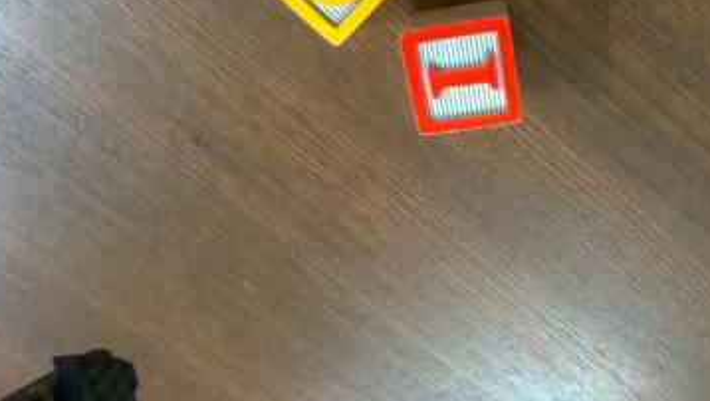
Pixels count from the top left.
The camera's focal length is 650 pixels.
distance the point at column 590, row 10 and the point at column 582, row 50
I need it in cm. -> approximately 1.2 centimetres
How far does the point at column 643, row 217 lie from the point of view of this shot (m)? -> approximately 0.209 metres
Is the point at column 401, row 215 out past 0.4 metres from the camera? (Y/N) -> N
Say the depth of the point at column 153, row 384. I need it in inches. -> approximately 11.0 inches
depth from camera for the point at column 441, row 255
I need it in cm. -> approximately 23.0 centimetres
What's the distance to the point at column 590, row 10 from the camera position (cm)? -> approximately 18.4 centimetres
